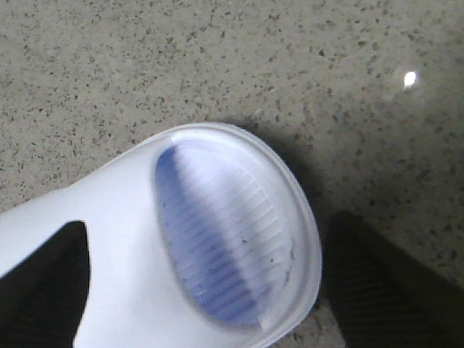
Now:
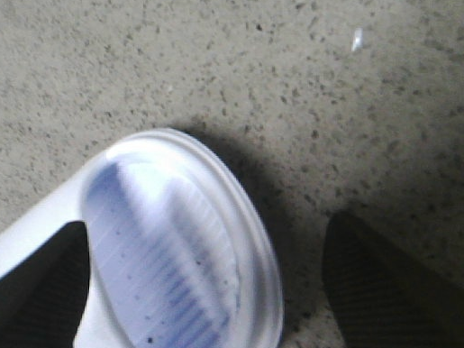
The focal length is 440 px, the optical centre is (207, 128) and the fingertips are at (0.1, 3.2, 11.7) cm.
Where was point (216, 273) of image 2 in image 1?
[261, 252]
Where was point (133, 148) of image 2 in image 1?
[198, 136]
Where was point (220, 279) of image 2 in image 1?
[265, 257]
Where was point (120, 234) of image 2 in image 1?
[166, 206]
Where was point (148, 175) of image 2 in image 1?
[206, 160]
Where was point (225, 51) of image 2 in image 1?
[286, 67]
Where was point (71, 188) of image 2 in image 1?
[140, 160]
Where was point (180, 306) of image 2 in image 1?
[220, 274]
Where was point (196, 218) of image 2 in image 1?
[250, 204]
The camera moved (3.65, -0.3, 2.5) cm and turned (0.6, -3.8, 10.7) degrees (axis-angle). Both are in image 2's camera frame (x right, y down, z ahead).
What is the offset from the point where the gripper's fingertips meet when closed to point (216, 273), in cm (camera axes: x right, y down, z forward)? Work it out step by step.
Match in image 1: (261, 252)
Lens distortion: small
Corrected for the turn = (261, 252) rotated by (-0.6, 3.8, -10.7) degrees = (314, 243)
Parallax in x = 314 - 216 = 98 px
Pixels from centre = 314 - 207 = 107 px
Depth = (focal length * move right - pixels from centre * move ahead) / parallax = (440 * 3.65 - 107 * 2.5) / 98 = (1606 - 267.5) / 98 = 1338.5 / 98 = 13.7 cm
Right of the camera = (x - centre x) * depth / focal length = (216 - 207) * 13.7 / 440 = 0.3 cm
Down from the camera = (y - centre y) * depth / focal length = (273 - 128) * 13.7 / 440 = 4.5 cm
Offset = (right, down, depth) - fingertips = (0.3, 4.5, 13.7) - (0.1, 3.2, 11.7) = (0.2, 1.3, 2.0) cm
Is that point where the fingertips would close? no
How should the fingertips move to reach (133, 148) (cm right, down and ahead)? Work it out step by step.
Match in image 1: (198, 136)
Lens distortion: small
Corrected for the turn = (198, 136) rotated by (-0.6, 3.8, -10.7) degrees = (229, 139)
Parallax in x = 229 - 133 = 96 px
Pixels from centre = 229 - 207 = 22 px
Depth = (focal length * move right - pixels from centre * move ahead) / parallax = (440 * 3.65 - 22 * 2.5) / 96 = (1606 - 55) / 96 = 1551 / 96 = 16.2 cm
Right of the camera = (x - centre x) * depth / focal length = (133 - 207) * 16.2 / 440 = -2.7 cm
Down from the camera = (y - centre y) * depth / focal length = (148 - 128) * 16.2 / 440 = 0.7 cm
Offset = (right, down, depth) - fingertips = (-2.7, 0.7, 16.2) - (0.1, 3.2, 11.7) = (-2.8, -2.5, 4.5) cm
Is that point where the fingertips would close? no
